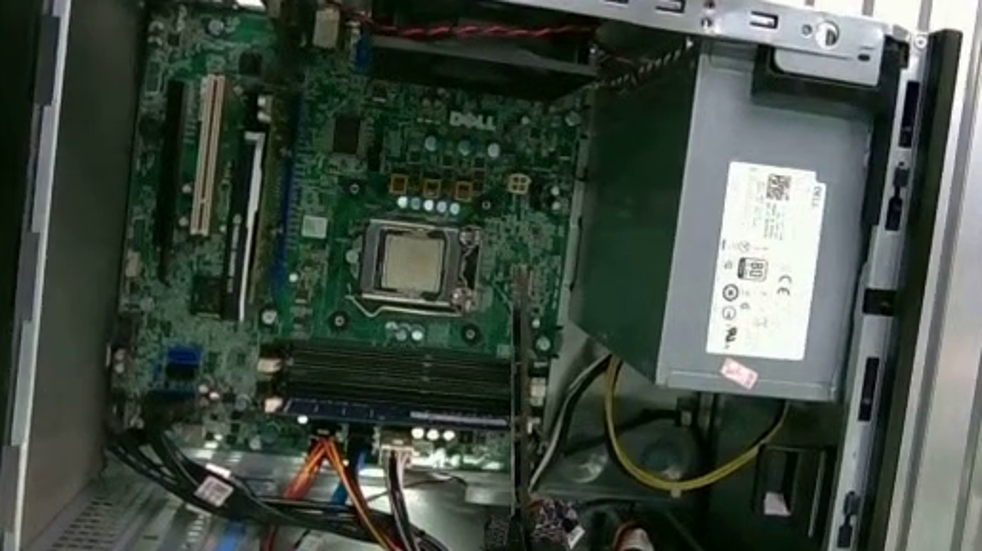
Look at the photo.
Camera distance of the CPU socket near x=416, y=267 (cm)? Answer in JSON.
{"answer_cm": 42.6}
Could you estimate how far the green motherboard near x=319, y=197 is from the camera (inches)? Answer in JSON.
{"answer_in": 16.6}
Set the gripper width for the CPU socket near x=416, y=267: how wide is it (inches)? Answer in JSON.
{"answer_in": 2.5}
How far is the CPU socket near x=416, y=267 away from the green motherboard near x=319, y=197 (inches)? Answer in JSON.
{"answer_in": 2.6}
